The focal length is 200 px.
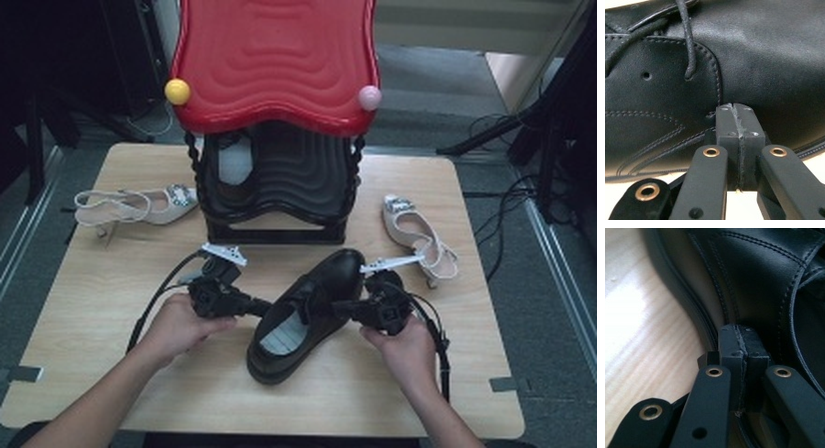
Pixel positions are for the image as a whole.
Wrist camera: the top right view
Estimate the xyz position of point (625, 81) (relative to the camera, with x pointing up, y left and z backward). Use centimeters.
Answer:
(1.4, 4.5, -10.1)

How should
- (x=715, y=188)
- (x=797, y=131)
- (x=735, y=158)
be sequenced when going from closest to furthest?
1. (x=715, y=188)
2. (x=735, y=158)
3. (x=797, y=131)

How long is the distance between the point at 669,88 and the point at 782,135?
0.072 m

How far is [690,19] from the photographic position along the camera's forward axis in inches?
3.96

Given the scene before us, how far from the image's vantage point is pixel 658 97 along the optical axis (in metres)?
0.105

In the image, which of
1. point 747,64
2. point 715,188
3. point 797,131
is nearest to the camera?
point 715,188

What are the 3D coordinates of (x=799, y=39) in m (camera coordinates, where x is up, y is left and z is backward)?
(0.035, -0.042, -0.099)

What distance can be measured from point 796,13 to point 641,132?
10.5 centimetres

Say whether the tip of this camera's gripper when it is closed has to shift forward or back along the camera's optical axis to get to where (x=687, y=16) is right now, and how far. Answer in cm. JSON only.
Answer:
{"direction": "back", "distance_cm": 1.8}

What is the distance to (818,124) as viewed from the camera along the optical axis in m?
0.119

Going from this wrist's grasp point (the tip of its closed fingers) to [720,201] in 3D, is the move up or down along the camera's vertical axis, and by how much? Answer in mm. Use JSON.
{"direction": "down", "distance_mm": 17}

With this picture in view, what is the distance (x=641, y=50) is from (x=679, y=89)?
26 millimetres

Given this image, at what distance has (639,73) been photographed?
0.100 meters

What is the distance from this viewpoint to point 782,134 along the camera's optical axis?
12.1 cm

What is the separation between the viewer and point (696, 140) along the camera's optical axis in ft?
0.404

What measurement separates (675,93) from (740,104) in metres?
0.036

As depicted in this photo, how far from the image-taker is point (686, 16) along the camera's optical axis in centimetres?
9.4

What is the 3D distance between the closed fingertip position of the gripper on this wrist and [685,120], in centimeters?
2.7

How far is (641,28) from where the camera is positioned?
95 millimetres

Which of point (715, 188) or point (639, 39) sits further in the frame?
point (639, 39)

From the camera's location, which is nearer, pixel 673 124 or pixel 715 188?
pixel 715 188

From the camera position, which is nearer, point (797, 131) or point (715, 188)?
point (715, 188)

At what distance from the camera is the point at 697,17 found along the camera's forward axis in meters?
0.101

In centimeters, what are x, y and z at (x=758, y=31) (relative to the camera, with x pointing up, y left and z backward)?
(3.9, -2.2, -10.0)

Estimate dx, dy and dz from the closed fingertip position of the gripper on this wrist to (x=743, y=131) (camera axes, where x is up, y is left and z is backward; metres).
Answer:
(-0.002, -0.002, 0.031)

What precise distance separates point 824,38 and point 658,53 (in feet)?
0.273

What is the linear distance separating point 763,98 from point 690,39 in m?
0.048
